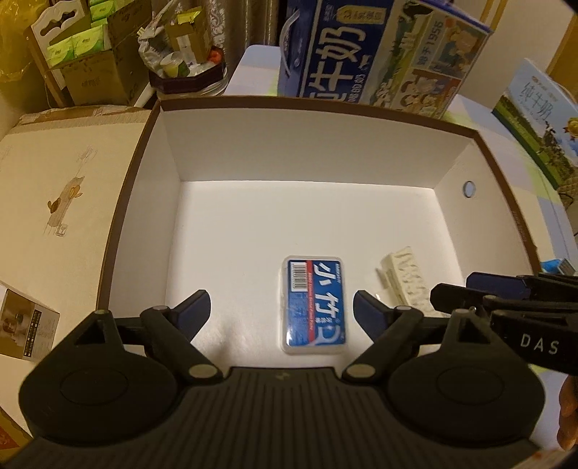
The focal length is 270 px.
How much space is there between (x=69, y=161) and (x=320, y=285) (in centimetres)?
87.9

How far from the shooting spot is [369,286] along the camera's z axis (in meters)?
0.263

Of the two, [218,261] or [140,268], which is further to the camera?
[218,261]

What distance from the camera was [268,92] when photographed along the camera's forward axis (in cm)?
40.1

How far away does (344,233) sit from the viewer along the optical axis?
0.952ft

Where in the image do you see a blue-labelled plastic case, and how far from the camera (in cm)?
(313, 305), 21.6 cm

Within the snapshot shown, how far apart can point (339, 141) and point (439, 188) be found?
0.174 m

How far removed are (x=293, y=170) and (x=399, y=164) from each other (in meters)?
0.127

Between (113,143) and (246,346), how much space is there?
30.79 inches

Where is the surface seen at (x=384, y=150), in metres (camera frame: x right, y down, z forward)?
(0.110, -0.085, 0.270)

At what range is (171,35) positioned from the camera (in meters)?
0.702

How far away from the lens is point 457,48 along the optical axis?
0.256 m

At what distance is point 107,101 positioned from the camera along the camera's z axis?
2.578 ft

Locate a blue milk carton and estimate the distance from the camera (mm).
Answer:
(324, 54), 262 mm

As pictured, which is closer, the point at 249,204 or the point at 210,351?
the point at 210,351

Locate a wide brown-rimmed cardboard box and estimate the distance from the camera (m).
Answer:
(119, 201), 0.149 m

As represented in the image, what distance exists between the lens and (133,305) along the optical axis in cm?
15.8

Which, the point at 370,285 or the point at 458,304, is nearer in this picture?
the point at 458,304

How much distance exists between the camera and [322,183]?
31.8 centimetres

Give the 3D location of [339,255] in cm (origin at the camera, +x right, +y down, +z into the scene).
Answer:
(5.9, 2.7, 27.7)
